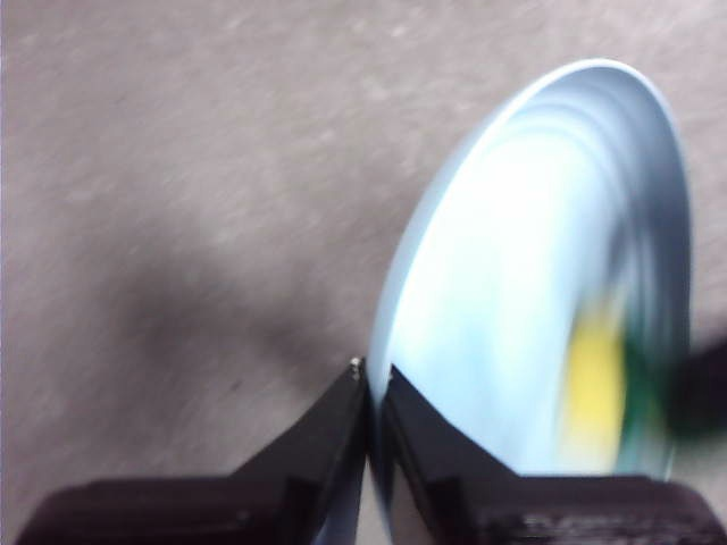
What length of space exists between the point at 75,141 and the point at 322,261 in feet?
0.64

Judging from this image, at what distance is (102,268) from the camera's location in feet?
1.08

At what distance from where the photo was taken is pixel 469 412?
156mm

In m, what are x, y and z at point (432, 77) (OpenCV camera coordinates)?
(0.058, -0.190, 0.501)

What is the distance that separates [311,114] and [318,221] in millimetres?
111

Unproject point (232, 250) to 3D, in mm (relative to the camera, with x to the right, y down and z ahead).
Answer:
(-97, -16, 357)

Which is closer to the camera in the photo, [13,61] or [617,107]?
[617,107]

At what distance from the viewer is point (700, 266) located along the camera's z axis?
47.1cm

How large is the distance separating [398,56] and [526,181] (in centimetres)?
38.8

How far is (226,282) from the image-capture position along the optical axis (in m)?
0.34

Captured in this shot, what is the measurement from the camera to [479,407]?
6.30 inches

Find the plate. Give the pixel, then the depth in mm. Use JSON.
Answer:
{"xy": [511, 284], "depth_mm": 168}

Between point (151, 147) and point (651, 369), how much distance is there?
1.158 feet

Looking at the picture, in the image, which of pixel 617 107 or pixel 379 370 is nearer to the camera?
pixel 379 370

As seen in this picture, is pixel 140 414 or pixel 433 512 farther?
pixel 140 414

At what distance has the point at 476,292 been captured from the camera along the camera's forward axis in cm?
15.7

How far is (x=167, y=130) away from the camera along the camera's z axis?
395 millimetres

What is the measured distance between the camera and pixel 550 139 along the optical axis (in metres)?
0.16
